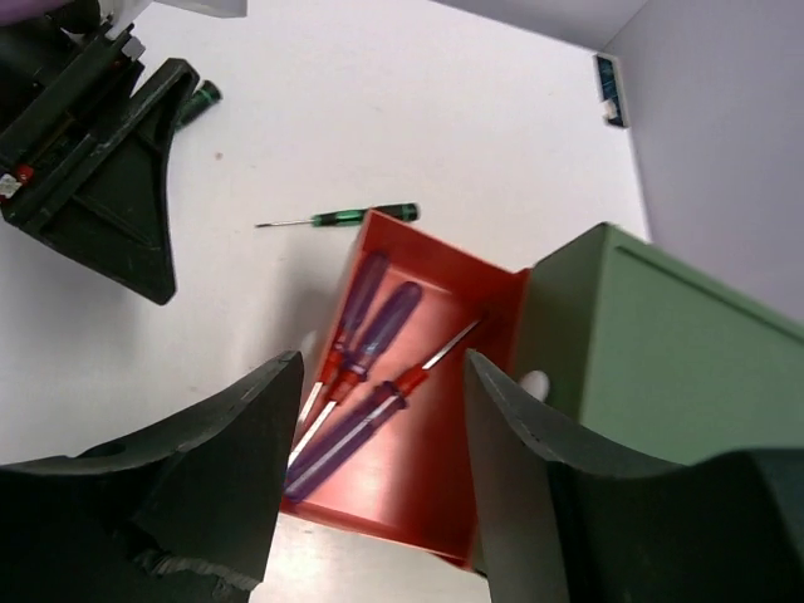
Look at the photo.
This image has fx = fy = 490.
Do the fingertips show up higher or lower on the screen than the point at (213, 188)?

lower

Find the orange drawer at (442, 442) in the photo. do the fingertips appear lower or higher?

higher

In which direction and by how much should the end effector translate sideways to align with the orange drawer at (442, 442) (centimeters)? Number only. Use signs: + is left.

-3.4

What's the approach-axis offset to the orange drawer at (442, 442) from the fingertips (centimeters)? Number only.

6.4

